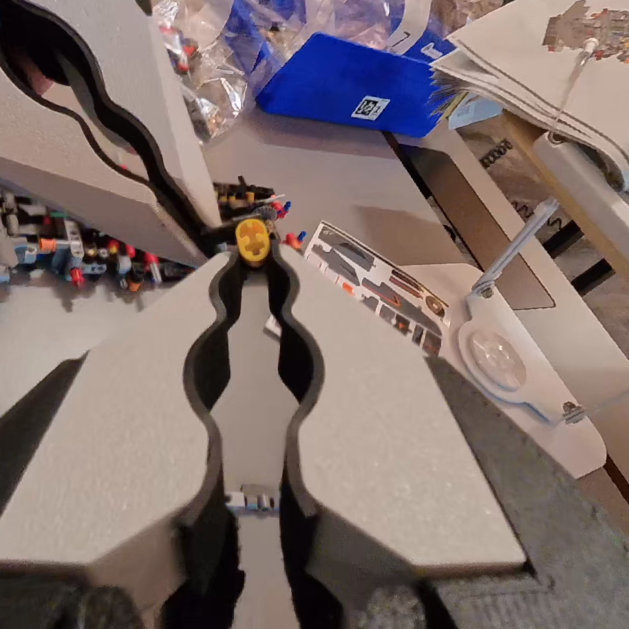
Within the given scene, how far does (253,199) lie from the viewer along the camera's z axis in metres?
0.435

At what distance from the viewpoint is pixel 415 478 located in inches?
3.00

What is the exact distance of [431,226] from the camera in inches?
24.57

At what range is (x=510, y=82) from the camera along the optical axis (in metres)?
0.452

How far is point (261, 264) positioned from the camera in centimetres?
13.7

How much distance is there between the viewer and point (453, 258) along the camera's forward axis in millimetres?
608

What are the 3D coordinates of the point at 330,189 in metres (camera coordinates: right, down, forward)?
(0.012, -0.126, 0.562)

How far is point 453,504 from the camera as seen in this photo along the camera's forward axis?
2.89 inches

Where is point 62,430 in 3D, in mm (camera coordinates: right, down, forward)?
(-37, 17, 77)

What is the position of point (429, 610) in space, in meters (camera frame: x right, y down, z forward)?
(0.012, 0.032, 0.063)

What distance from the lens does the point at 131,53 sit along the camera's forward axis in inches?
5.33

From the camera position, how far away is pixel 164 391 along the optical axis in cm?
8.5
